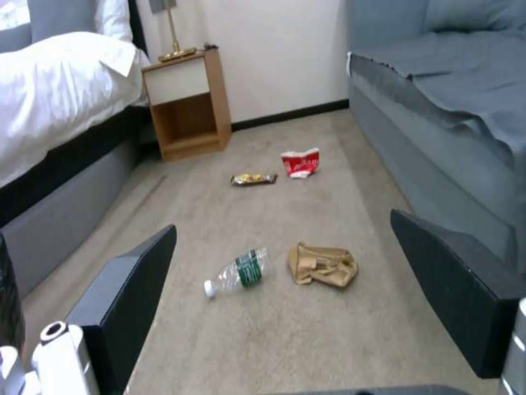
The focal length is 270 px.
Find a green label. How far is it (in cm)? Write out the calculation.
Position in the image: (249, 270)
Edge pixels: (238, 271), (258, 266)
Size in the image = sqrt((258 - 238)^2 + (271 - 266)^2) = 21 px
Real size: about 5.1 cm
Distance = focal length * real size / size in the image = 270 * 5.1 / 21 = 65.6 cm
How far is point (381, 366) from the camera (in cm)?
48.1
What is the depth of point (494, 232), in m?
0.418
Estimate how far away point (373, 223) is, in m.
0.803
